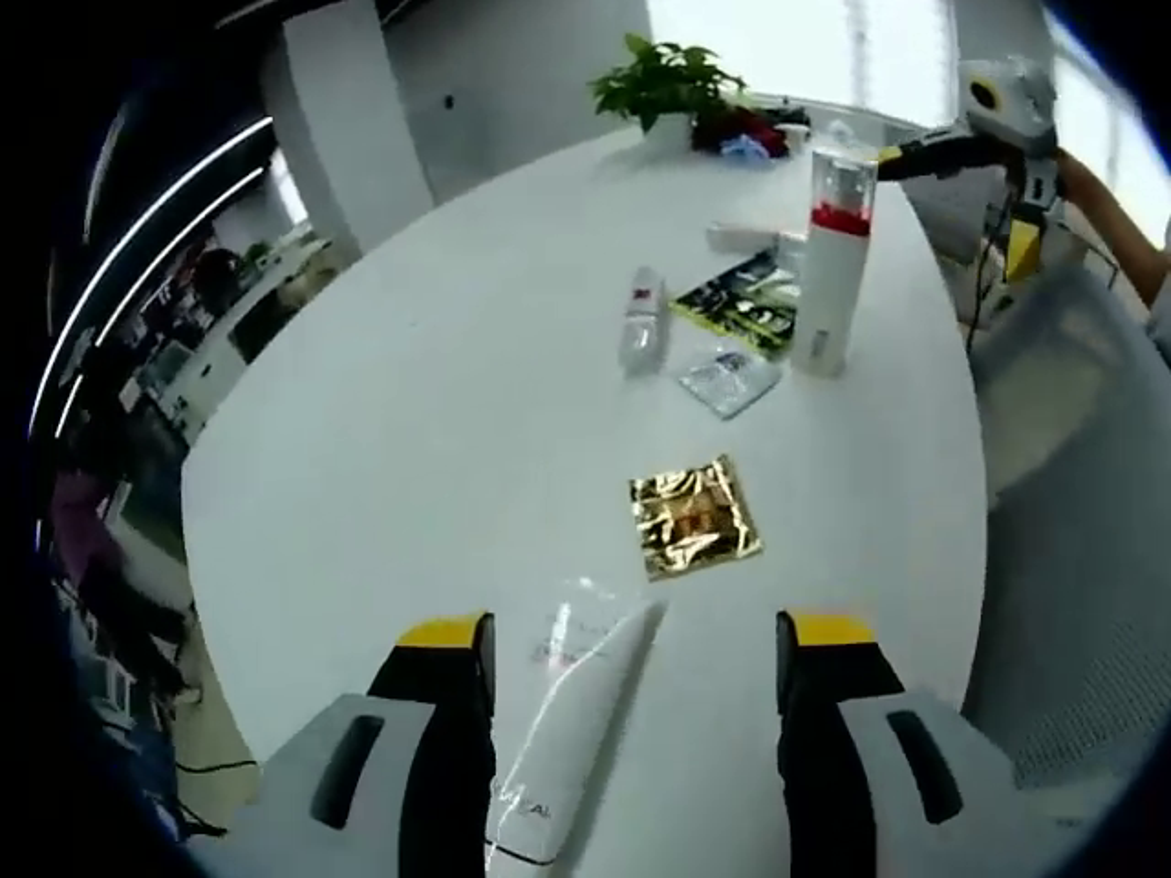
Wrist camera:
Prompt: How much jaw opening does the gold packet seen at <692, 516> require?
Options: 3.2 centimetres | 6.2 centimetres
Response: 6.2 centimetres

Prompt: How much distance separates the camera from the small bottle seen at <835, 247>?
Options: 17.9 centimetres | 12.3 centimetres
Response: 17.9 centimetres

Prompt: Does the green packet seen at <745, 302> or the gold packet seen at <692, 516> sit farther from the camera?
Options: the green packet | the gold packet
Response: the green packet

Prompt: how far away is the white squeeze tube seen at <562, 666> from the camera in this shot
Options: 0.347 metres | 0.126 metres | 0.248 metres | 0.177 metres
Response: 0.177 metres

